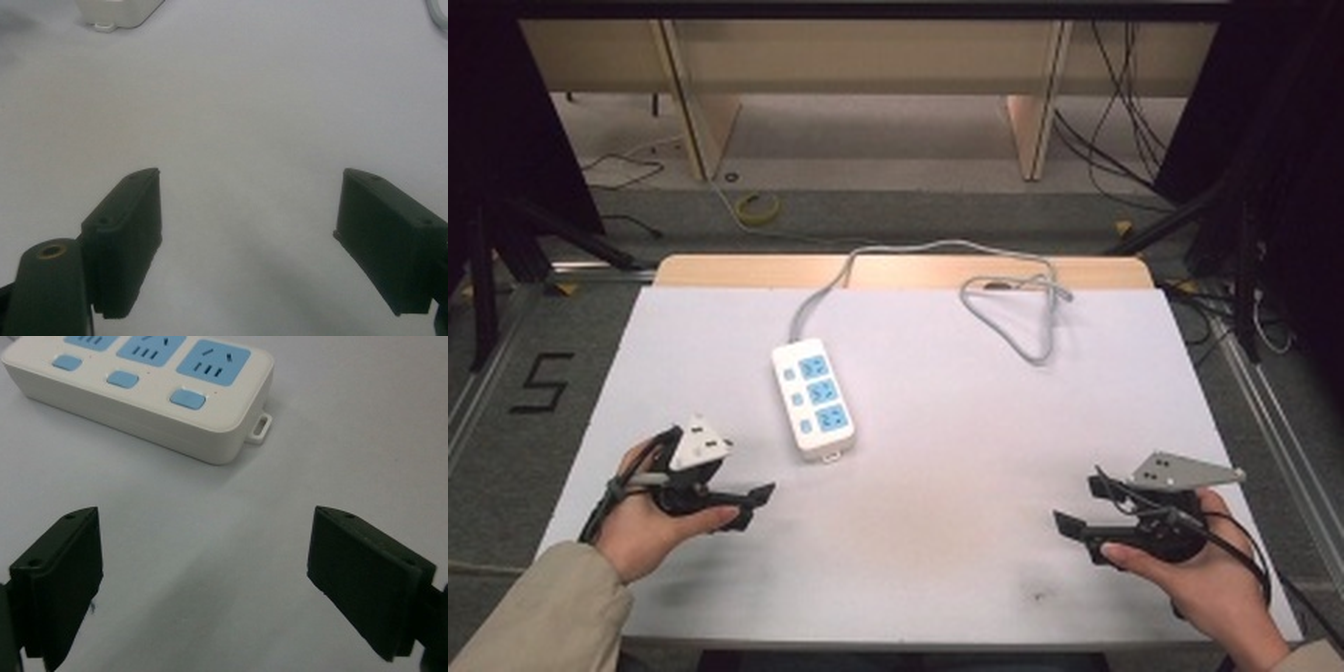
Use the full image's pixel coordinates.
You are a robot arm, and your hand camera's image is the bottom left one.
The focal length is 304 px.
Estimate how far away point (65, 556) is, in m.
0.072
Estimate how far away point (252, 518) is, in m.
0.156
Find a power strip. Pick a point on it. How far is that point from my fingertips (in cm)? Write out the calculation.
Where the fingertips would meet: pixel (209, 521), depth ≈ 11.2 cm
Power strip: pixel (151, 384), depth ≈ 17.0 cm
Forward = object depth − fingertip depth = 17.0 − 11.2 = 5.8 cm
Right of the fingertips ≈ -2.7 cm
Down from the fingertips ≈ -7.4 cm
Straight-line distance = √(forward² + right² + down²) = √(5.8² + (-2.7)² + (-7.4)²) = 9.8 cm
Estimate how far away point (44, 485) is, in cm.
17.8
